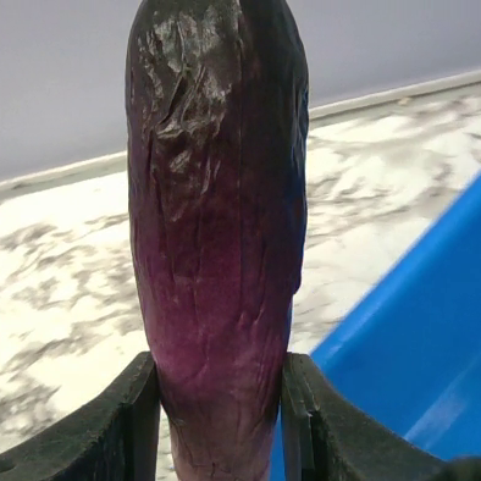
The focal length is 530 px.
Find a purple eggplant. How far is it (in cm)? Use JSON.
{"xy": [217, 78], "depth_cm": 9.3}
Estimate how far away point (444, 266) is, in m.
0.310
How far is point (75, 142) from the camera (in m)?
0.690
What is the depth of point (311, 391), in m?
0.109
